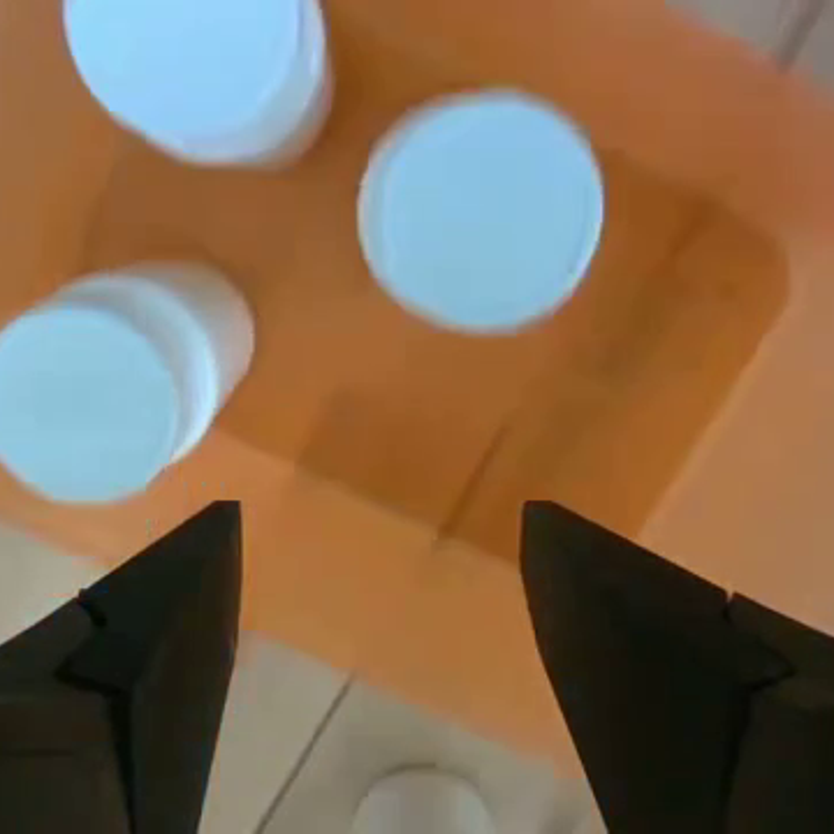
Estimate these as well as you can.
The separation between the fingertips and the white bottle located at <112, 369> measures 0.06 m.
